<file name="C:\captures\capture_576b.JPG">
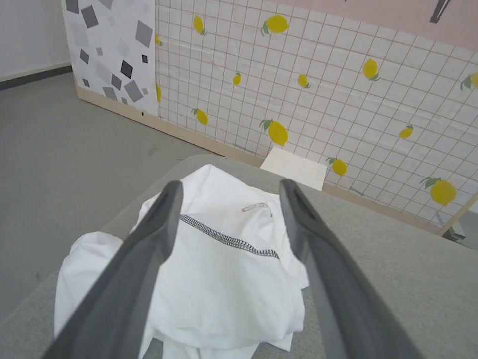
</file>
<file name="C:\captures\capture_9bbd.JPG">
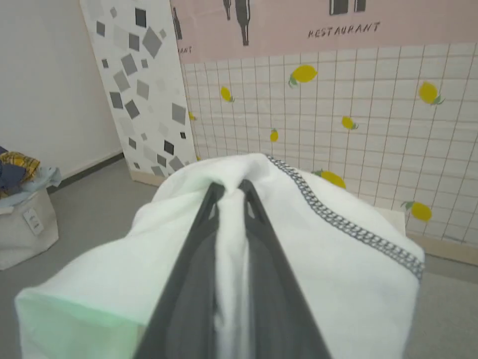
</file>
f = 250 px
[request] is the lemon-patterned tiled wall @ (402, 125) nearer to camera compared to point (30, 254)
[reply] Yes.
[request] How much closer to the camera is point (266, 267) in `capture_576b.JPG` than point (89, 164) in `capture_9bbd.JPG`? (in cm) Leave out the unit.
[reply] 140.9
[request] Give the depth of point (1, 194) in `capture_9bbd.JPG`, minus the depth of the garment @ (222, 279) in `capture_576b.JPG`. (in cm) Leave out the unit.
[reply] 60.9
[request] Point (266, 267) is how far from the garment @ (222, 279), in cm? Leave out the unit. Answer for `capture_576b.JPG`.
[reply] 4.5
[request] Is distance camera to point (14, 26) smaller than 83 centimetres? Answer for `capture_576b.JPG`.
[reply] No.
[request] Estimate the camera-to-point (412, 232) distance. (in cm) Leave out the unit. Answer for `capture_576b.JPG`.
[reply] 42.0
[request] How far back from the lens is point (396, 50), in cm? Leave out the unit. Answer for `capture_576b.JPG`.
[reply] 68.8
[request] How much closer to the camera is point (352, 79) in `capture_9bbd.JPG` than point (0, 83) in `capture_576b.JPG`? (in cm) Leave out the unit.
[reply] 55.2
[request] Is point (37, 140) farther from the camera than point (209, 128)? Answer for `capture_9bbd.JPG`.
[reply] Yes.
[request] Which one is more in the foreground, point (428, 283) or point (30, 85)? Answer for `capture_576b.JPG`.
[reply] point (428, 283)
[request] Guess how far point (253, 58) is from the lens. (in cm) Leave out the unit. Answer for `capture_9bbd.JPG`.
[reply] 77.5
